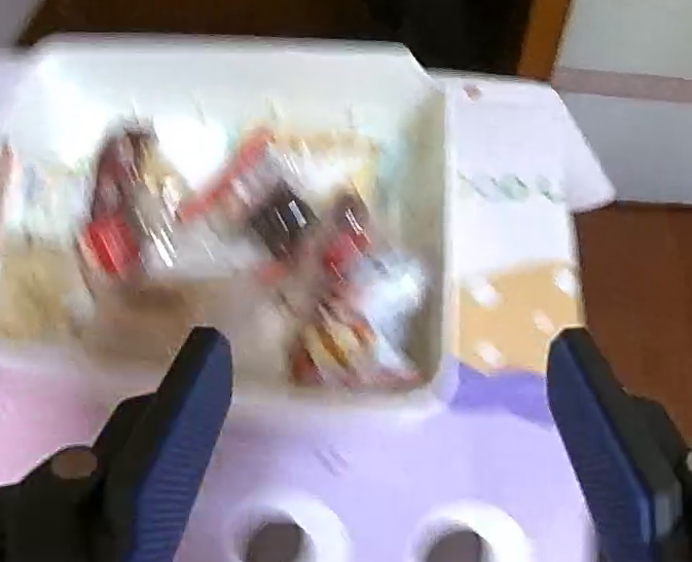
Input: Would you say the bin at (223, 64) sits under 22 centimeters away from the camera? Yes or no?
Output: No.
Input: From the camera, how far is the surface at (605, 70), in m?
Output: 0.908 meters.
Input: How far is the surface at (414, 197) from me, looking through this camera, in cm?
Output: 41.7 centimeters.
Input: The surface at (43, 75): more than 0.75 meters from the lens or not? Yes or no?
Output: No.
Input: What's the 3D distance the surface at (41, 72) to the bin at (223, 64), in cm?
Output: 14.2 centimeters.
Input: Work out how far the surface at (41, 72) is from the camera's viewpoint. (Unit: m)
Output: 0.410 meters.
